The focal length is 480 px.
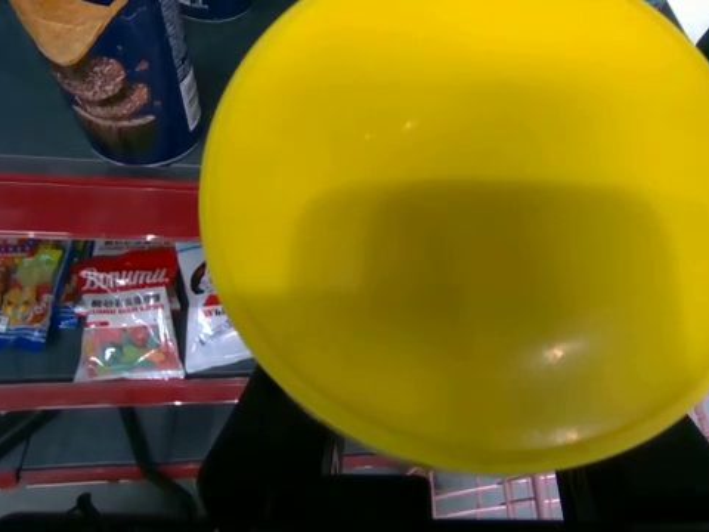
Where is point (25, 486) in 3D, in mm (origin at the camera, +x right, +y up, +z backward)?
(-626, -423, -982)

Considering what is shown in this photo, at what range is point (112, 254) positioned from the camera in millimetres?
699

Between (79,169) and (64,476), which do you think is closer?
(79,169)

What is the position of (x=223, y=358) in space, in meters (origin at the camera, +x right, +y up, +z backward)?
(-0.175, -0.126, -0.669)

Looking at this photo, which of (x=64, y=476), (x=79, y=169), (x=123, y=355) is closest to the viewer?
(x=79, y=169)

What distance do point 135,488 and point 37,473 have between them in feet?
0.57

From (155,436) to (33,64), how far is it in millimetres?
842

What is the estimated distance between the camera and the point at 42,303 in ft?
2.17

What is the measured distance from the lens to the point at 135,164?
0.938 ft

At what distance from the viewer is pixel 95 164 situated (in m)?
0.29

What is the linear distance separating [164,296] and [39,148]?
0.39m

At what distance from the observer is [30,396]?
65.4 centimetres

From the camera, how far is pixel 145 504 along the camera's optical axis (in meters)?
1.00

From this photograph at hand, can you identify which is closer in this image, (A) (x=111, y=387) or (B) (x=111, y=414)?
(A) (x=111, y=387)

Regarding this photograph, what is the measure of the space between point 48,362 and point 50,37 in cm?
55.3

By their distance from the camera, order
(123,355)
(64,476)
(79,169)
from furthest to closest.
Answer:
(64,476)
(123,355)
(79,169)

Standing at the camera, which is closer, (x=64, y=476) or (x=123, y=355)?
(x=123, y=355)

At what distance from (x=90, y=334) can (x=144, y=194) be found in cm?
44.6

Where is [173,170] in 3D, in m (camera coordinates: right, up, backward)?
(-0.104, 0.055, -0.291)

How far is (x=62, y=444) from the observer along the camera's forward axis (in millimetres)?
988

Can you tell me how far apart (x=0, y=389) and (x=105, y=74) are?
0.57 meters

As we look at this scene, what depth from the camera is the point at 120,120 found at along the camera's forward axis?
0.843 feet

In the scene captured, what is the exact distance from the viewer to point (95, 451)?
0.98 m
